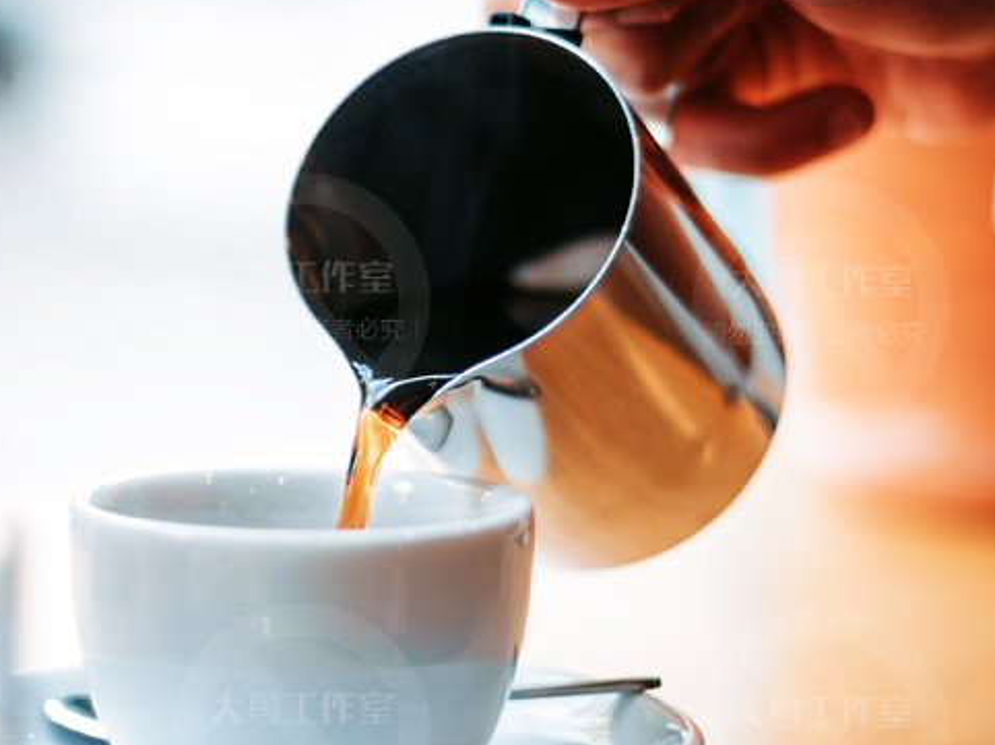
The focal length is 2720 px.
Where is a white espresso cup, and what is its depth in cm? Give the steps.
Location: (298, 632)
Edge pixels: (79, 628), (521, 636)
Size in pixels = √((521 − 79)² + (636 − 628)²) = 442 px
True size ≈ 7.8 cm
Distance from the camera = focal length × true size ÷ size in pixels = 2720 × 7.8 ÷ 442 = 48.0 cm
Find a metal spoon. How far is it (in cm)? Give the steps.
Location: (91, 723)
Edge pixels: (48, 717), (655, 686)
Size in pixels = √((655 − 48)² + (717 − 686)²) = 608 px
True size ≈ 12.4 cm
Distance from the camera = focal length × true size ÷ size in pixels = 2720 × 12.4 ÷ 608 = 55.5 cm
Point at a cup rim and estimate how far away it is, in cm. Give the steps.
Location: (310, 537)
Edge pixels: (71, 508), (533, 516)
Size in pixels = √((533 − 71)² + (516 − 508)²) = 462 px
True size ≈ 8.2 cm
Distance from the camera = focal length × true size ÷ size in pixels = 2720 × 8.2 ÷ 462 = 48.3 cm
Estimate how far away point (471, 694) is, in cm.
48.9
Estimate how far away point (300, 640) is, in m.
0.470
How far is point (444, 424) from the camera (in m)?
0.558
